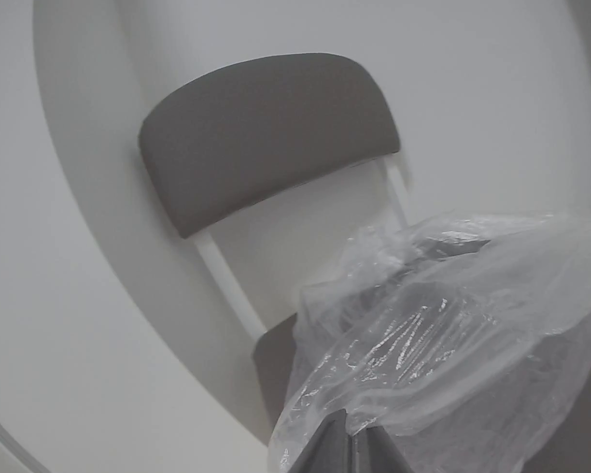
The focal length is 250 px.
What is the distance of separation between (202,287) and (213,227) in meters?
0.09

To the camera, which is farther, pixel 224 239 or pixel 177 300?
pixel 224 239

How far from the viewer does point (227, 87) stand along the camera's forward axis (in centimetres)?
33.0

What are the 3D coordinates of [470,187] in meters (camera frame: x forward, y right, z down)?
(0.483, 0.386, -0.128)

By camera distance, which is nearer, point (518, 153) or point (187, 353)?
point (187, 353)

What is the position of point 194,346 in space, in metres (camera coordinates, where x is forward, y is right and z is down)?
(0.260, -0.118, 0.117)

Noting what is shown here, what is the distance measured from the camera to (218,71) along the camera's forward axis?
13.16 inches

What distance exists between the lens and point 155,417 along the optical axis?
0.24 metres

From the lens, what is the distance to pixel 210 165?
32.3 centimetres

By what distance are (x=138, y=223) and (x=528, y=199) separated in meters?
0.82

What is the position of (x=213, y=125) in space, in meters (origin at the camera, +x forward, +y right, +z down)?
(0.323, -0.109, -0.145)

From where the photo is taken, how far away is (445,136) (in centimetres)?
46.0

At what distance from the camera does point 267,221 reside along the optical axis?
1.539ft

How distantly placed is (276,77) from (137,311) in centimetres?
34.5

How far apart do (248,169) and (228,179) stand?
1.15 inches

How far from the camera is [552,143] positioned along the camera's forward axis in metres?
0.46

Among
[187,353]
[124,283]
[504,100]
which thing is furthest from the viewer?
[504,100]

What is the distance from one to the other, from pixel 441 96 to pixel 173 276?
0.58 m

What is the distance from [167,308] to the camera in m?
0.25

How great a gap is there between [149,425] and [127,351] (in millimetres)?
122

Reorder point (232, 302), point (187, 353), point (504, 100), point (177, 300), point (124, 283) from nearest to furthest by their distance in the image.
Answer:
point (124, 283), point (187, 353), point (177, 300), point (232, 302), point (504, 100)

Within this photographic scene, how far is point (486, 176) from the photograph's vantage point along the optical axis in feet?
1.56

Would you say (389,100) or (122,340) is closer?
(122,340)
